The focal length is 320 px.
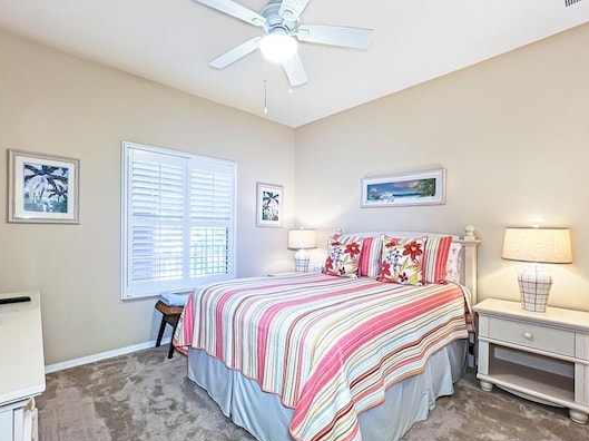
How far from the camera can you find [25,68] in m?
2.58

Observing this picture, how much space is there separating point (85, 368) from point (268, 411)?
1.96 m

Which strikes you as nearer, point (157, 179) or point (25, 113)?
point (25, 113)

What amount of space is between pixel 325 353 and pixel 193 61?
9.09 ft

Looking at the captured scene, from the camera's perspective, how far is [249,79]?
10.9ft

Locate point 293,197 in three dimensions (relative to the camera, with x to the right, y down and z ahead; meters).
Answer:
(-0.03, -0.33, 4.84)

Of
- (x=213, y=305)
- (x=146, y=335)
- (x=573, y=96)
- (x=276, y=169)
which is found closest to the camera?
(x=213, y=305)

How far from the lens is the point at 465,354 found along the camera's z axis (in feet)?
9.34

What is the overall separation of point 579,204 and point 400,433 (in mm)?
2199

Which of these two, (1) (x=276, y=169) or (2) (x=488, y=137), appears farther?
(1) (x=276, y=169)

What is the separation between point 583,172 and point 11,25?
14.8ft

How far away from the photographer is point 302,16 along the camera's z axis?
2.39 metres

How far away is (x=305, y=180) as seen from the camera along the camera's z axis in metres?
4.75

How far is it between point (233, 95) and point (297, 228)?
6.69 feet

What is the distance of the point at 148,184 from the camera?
3.28 metres

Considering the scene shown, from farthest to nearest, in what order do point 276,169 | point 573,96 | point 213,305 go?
point 276,169 > point 573,96 > point 213,305

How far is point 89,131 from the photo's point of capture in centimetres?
291

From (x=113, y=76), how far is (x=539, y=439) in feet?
14.3

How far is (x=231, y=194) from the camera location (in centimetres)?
402

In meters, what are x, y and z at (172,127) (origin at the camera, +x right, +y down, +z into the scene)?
(-1.35, -1.01, 3.49)

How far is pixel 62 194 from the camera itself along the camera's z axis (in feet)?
8.98

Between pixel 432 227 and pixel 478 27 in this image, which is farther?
pixel 432 227

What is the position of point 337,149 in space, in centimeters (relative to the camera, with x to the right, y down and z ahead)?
(56, -93, 434)
